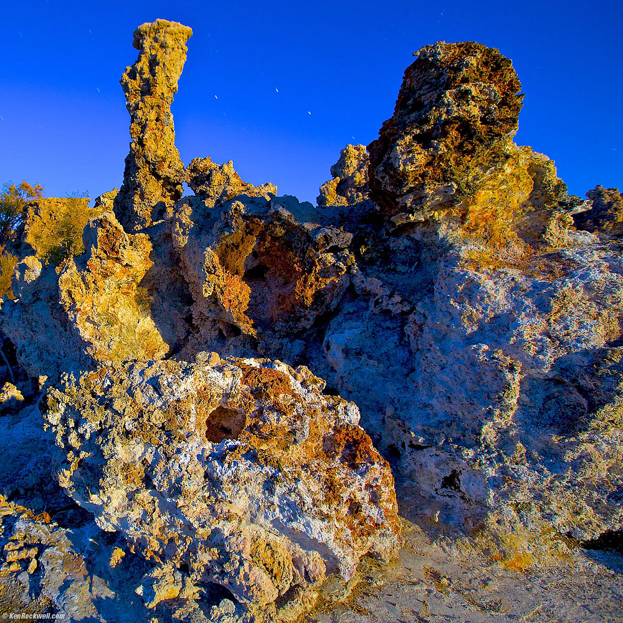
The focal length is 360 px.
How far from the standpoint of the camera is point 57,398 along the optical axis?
3779 millimetres

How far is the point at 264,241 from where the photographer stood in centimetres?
594

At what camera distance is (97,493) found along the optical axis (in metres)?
3.46

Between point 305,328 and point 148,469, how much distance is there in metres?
3.20

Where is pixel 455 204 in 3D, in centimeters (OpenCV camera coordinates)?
(192, -143, 486)

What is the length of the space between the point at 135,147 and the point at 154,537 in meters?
7.09

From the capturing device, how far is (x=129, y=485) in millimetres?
3451

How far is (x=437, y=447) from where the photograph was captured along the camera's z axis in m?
4.32

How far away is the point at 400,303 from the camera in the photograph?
520cm

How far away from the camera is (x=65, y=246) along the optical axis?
44.7ft

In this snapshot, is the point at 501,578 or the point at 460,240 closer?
the point at 501,578

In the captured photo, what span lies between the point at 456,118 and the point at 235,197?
3.62m

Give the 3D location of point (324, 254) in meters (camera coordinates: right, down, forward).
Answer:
(0.21, -0.88, 5.62)

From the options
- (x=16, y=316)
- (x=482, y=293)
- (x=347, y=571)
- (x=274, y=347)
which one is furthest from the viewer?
(x=16, y=316)

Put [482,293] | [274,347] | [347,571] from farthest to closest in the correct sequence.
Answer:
[274,347] → [482,293] → [347,571]

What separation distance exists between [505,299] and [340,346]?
2204 mm

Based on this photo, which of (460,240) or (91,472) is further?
(460,240)

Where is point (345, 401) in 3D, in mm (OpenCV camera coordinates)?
(397, 1052, 4254)

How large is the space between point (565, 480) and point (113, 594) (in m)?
4.84

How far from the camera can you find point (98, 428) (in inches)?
143

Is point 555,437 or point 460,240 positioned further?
point 460,240

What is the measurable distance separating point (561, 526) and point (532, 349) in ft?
6.43

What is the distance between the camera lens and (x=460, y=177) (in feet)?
15.1
